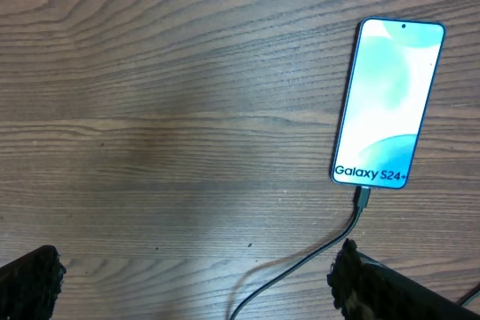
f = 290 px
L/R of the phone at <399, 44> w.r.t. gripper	right
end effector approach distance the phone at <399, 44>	21.4 centimetres
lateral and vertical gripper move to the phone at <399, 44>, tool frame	right: 18.2 centimetres, up: 5.3 centimetres
